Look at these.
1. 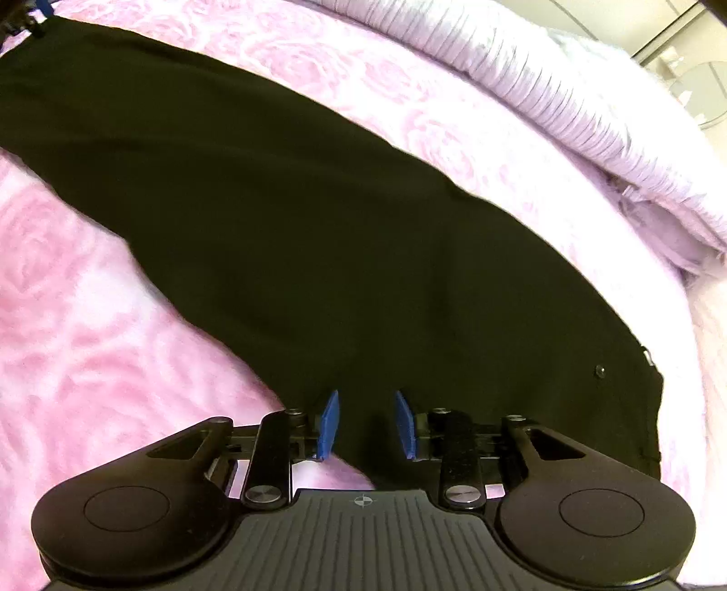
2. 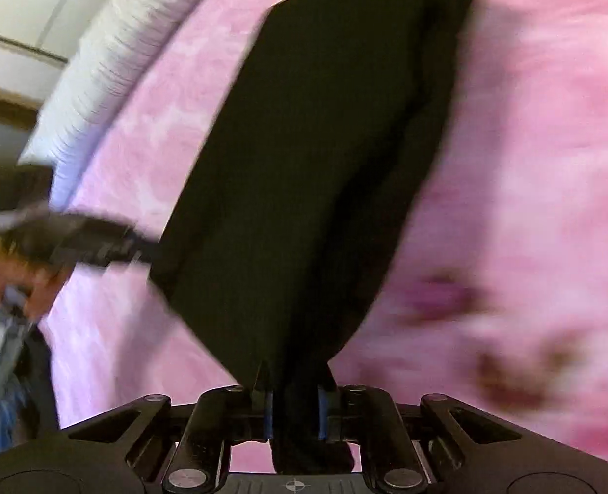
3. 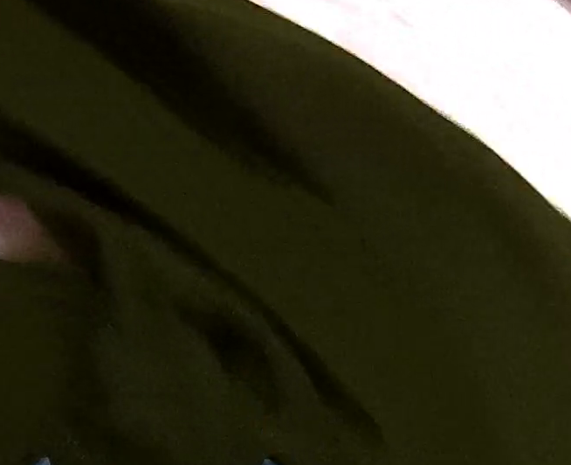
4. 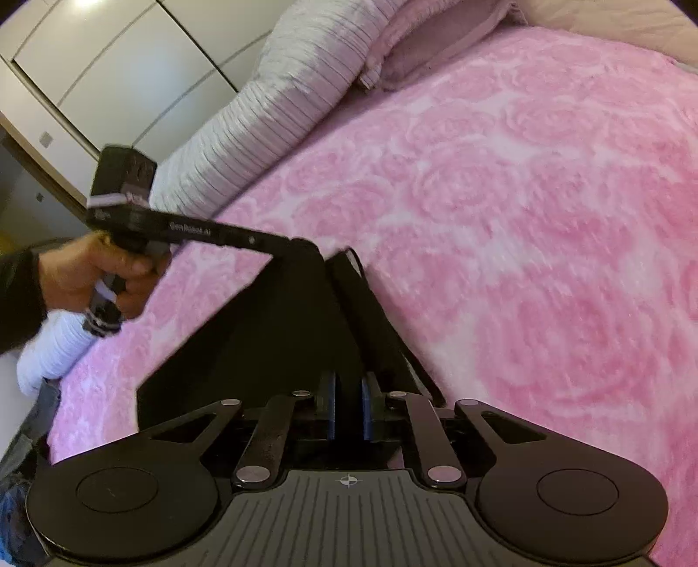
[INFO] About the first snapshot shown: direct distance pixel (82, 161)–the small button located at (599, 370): 496 millimeters
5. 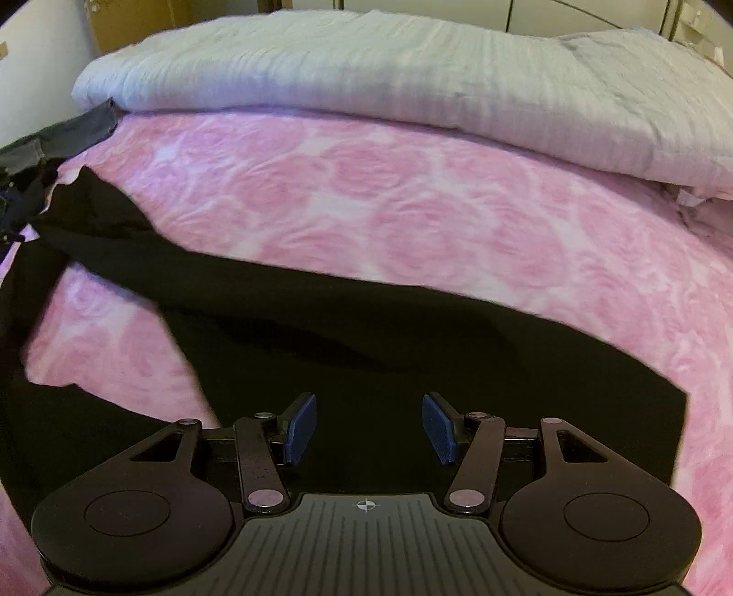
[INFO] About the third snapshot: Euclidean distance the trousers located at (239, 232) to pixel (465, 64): 258 millimeters
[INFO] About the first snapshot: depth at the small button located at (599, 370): 276 millimeters
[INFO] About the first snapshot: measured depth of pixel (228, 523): 48 millimeters
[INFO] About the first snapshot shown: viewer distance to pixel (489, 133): 374 millimeters
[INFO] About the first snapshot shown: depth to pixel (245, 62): 263 millimeters
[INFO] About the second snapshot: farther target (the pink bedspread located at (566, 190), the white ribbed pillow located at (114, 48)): the white ribbed pillow
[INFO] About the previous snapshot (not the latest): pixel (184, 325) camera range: 422 millimeters
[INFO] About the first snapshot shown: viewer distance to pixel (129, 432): 140 millimeters
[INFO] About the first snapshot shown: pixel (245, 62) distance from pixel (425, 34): 290 millimeters
